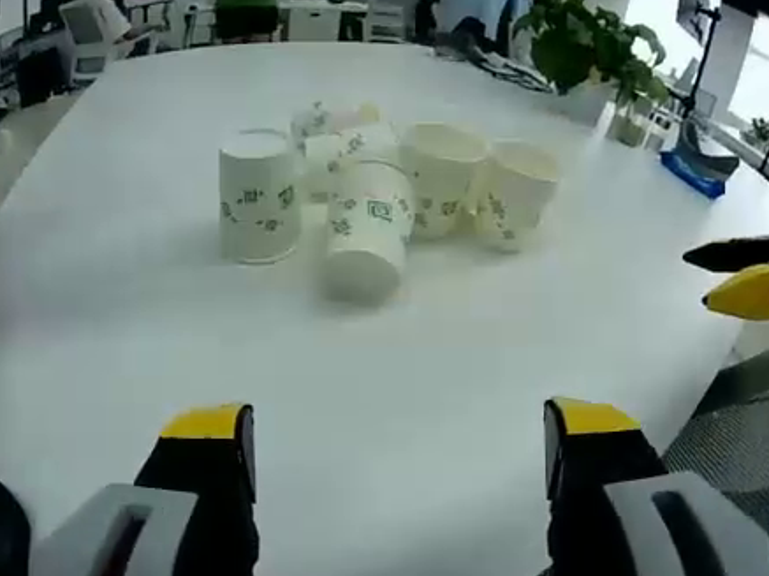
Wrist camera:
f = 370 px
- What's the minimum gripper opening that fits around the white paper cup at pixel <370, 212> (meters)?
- Approx. 0.054 meters
